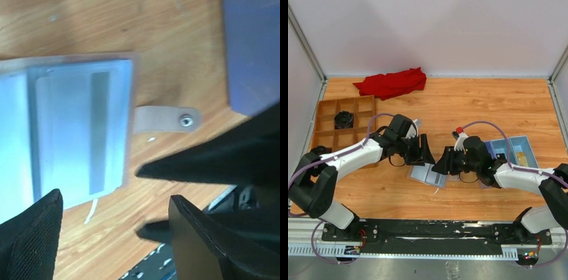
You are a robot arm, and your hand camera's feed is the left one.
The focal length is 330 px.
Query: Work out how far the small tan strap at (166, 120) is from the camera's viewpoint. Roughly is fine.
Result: 27 cm
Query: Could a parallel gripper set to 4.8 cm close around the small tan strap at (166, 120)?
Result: yes
